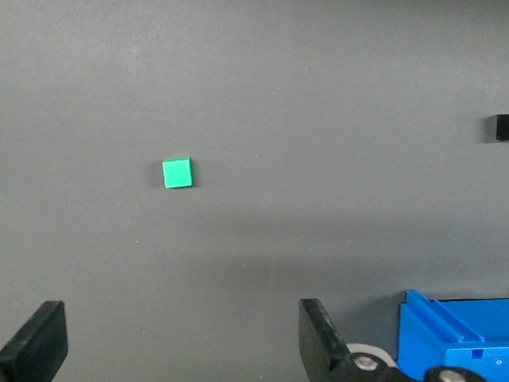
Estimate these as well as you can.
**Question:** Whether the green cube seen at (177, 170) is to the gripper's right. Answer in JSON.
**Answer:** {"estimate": false}

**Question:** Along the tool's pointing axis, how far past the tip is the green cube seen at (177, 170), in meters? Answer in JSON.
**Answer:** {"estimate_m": 0.393}

